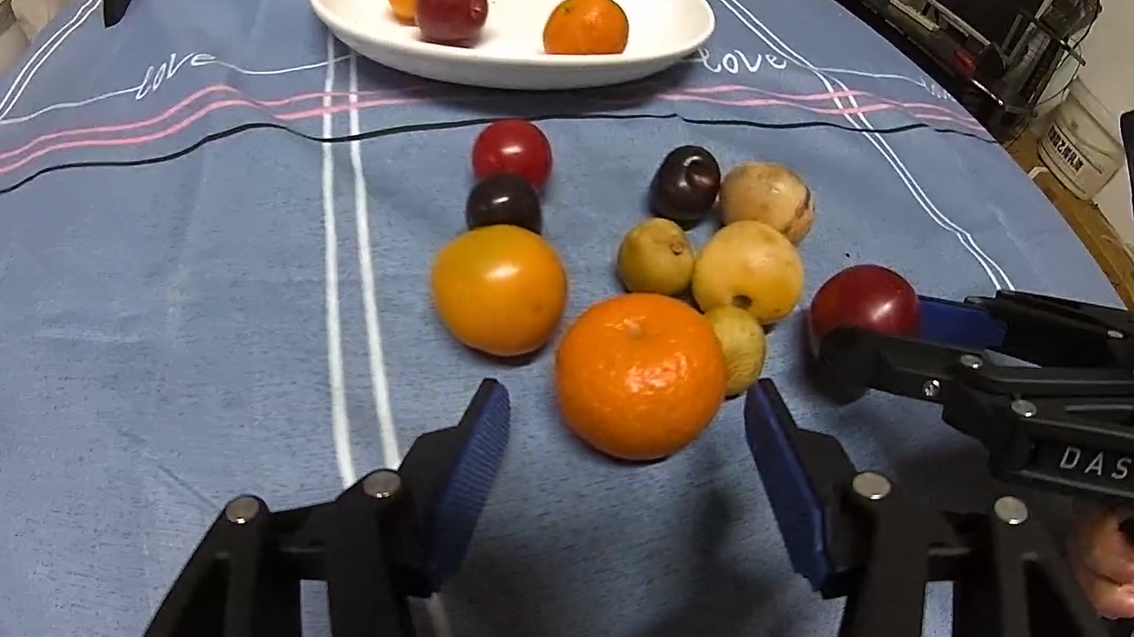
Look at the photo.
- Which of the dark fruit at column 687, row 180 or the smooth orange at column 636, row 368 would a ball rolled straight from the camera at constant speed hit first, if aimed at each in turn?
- The smooth orange
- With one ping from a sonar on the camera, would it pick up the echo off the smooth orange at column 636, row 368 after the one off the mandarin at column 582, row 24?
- No
